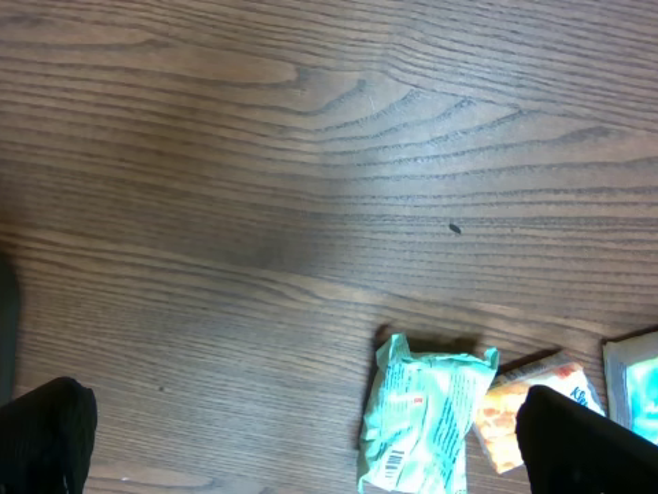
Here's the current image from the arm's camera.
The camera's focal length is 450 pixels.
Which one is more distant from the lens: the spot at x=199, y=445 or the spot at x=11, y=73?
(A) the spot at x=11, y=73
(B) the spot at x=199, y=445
B
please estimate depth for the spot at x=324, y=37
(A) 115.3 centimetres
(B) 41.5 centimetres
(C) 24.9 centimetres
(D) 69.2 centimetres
C
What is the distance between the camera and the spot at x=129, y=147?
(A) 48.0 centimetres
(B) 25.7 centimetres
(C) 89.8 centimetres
B
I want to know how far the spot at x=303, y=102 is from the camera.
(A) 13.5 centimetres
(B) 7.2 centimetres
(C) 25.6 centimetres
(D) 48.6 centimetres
C
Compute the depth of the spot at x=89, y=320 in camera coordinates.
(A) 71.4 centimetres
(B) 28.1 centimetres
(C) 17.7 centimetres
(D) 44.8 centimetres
B
